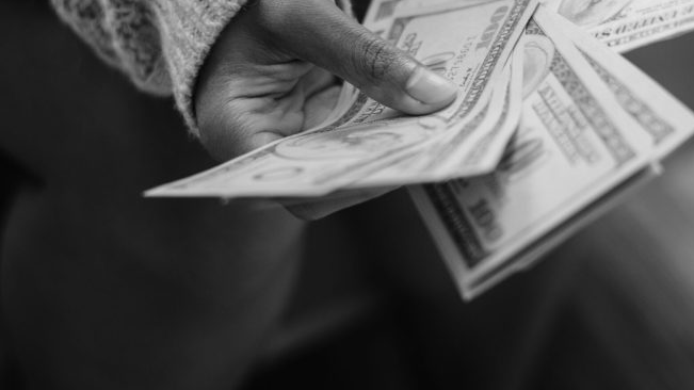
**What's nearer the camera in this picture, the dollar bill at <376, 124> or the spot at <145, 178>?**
dollar bill at <376, 124>

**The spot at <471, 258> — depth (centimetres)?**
38.5

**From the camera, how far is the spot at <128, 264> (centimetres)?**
52.9

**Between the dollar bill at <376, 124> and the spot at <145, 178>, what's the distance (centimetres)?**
14.2

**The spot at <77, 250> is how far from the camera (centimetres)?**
53.5

